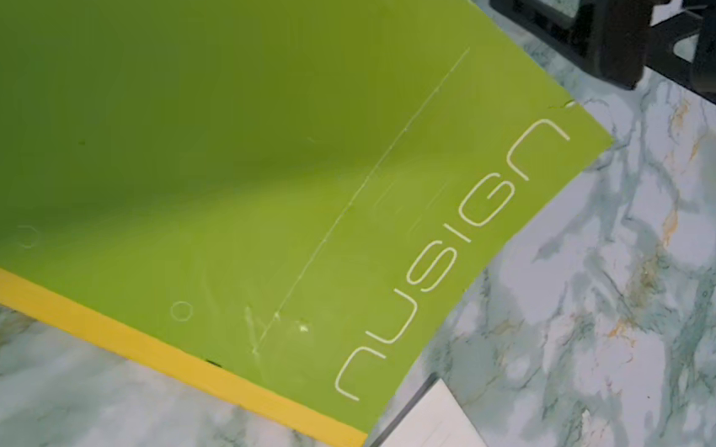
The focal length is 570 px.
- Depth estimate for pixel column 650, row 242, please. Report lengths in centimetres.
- 32.1 cm.
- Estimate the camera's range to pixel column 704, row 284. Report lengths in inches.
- 13.4 in.
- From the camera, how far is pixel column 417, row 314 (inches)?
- 9.1 in.
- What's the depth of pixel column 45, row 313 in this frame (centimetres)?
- 18.3 cm.
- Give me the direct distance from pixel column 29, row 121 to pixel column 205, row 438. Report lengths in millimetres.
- 108 mm.
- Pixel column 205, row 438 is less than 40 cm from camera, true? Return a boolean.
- True
